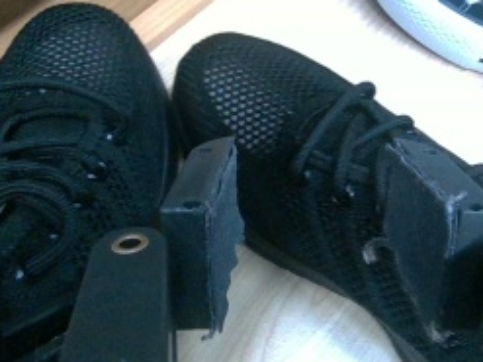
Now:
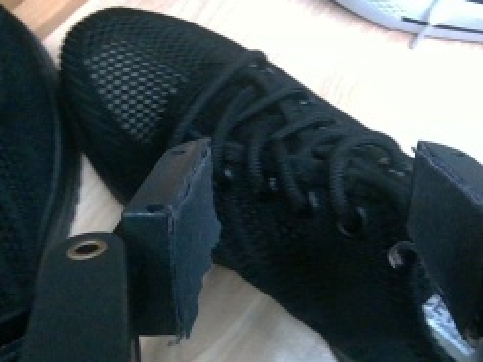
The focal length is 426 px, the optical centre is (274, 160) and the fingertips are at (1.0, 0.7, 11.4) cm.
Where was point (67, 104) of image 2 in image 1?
[180, 117]
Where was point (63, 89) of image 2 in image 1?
[178, 103]
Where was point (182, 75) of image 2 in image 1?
[297, 98]
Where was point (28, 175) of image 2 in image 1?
[150, 178]
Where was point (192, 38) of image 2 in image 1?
[302, 65]
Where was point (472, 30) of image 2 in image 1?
out of view
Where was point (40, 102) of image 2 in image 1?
[157, 114]
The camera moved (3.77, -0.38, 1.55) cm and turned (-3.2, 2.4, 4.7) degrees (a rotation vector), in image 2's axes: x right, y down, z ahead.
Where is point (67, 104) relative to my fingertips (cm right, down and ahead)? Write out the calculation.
In image 1: (180, 117)
Lens distortion: small
Without the rotation = (180, 117) rotated by (3.2, -2.4, -4.7) degrees = (156, 101)
Disparity in x = 156 − 67 = 89 px
Pixels from centre = 156 − 274 = -118 px
Depth = (focal length × move right − pixels from centre × move ahead) / disparity = (426 × 3.77 − (-118) × 1.55) / 89 = (1606.02 − (-182.9)) / 89 = 1788.92 / 89 = 20.1 cm
Right of the camera = (x − centre x) × depth / focal length = (67 − 274) × 20.1 / 426 = -9.8 cm
Down from the camera = (y − centre y) × depth / focal length = (104 − 160) × 20.1 / 426 = -2.6 cm
Offset = (right, down, depth) − fingertips = (-9.8, -2.6, 20.1) − (1.0, 0.7, 11.4) = (-10.8, -3.3, 8.7) cm
Between the fingers? no
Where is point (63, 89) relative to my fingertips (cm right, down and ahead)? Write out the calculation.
In image 1: (178, 103)
Lens distortion: small
Without the rotation = (178, 103) rotated by (3.2, -2.4, -4.7) degrees = (153, 87)
Disparity in x = 153 − 63 = 90 px
Pixels from centre = 153 − 274 = -121 px
Depth = (focal length × move right − pixels from centre × move ahead) / disparity = (426 × 3.77 − (-121) × 1.55) / 90 = (1606.02 − (-187.55)) / 90 = 1793.57 / 90 = 19.9 cm
Right of the camera = (x − centre x) × depth / focal length = (63 − 274) × 19.9 / 426 = -9.9 cm
Down from the camera = (y − centre y) × depth / focal length = (89 − 160) × 19.9 / 426 = -3.3 cm
Offset = (right, down, depth) − fingertips = (-9.9, -3.3, 19.9) − (1.0, 0.7, 11.4) = (-10.9, -4.0, 8.5) cm
Between the fingers? no
